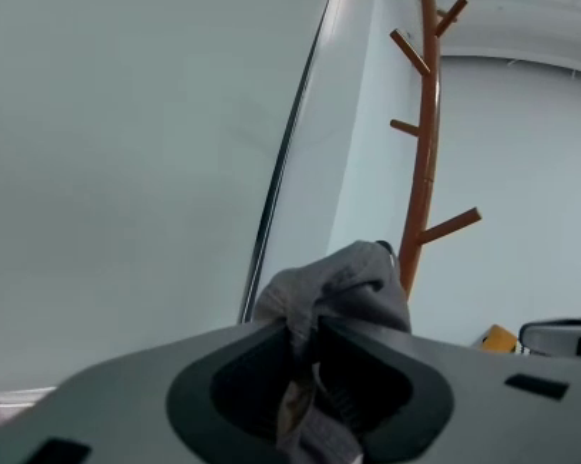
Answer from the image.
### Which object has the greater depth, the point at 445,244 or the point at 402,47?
The point at 445,244.

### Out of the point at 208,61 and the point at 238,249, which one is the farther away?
The point at 238,249.

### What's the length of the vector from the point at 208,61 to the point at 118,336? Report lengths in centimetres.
70.7 centimetres.

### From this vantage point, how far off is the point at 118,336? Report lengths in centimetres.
42.8 centimetres.

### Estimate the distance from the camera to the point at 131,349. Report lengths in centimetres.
45.7 centimetres.

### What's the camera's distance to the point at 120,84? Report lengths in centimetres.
30.1 centimetres.

